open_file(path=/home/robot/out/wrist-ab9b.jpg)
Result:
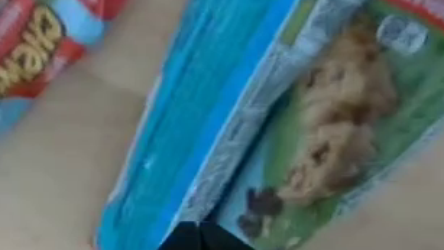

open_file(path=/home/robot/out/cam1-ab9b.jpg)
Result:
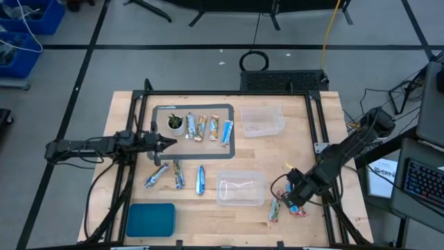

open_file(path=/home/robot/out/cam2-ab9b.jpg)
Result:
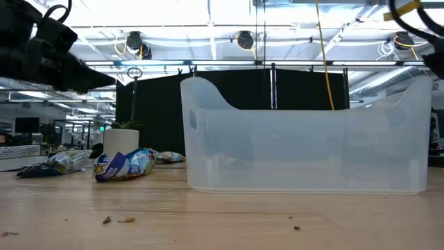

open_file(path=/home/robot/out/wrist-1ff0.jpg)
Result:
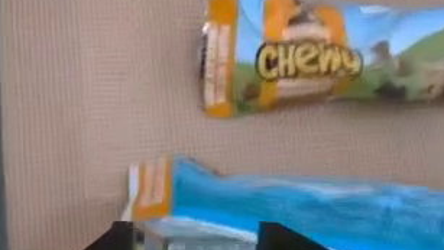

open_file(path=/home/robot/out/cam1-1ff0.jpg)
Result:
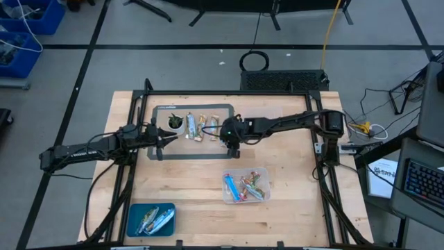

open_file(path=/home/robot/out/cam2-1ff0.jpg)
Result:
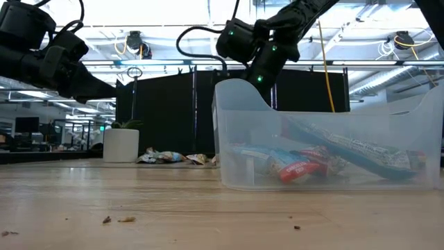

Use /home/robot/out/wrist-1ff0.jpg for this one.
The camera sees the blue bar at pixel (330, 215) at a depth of 15.0 cm.
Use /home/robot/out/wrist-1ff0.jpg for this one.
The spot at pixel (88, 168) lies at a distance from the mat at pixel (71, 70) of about 3.3 cm.
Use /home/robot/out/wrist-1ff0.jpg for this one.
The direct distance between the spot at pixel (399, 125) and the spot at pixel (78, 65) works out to 11.7 cm.
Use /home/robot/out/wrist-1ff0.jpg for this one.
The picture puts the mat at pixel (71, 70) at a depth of 15.2 cm.
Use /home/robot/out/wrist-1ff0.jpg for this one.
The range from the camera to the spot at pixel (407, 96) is 16.8 cm.
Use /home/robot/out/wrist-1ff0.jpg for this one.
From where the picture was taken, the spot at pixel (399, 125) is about 18.2 cm away.
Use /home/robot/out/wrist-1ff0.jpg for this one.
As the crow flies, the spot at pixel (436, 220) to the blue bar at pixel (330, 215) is 3.9 cm.
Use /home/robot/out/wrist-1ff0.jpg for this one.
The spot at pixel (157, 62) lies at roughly 16.1 cm from the camera.
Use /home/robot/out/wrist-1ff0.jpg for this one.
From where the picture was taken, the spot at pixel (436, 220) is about 16.4 cm away.
